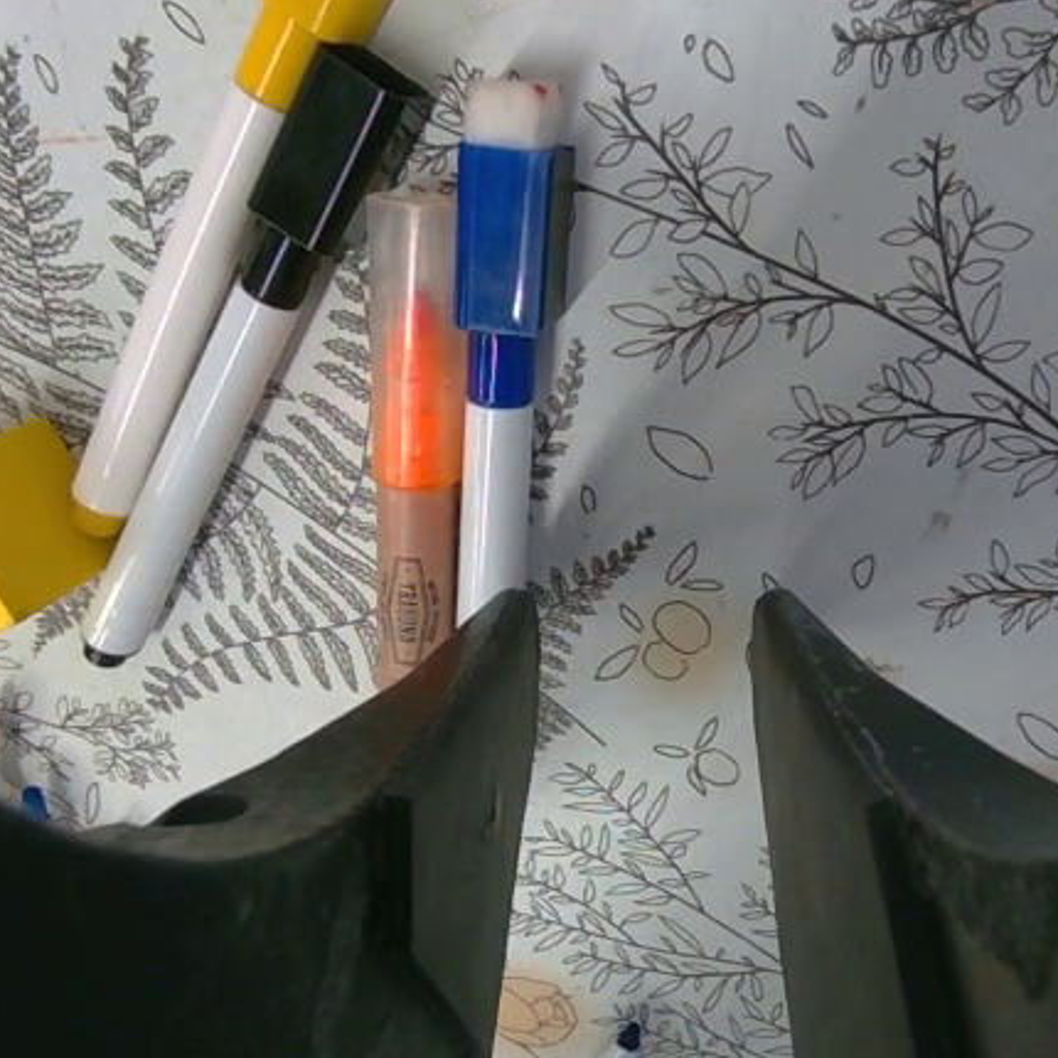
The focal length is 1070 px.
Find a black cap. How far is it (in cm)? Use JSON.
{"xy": [357, 111], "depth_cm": 12.8}
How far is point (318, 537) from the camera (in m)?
0.16
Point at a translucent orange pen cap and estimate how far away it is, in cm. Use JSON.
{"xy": [417, 338], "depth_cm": 13.7}
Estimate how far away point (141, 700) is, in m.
0.18
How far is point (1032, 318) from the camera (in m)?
0.13
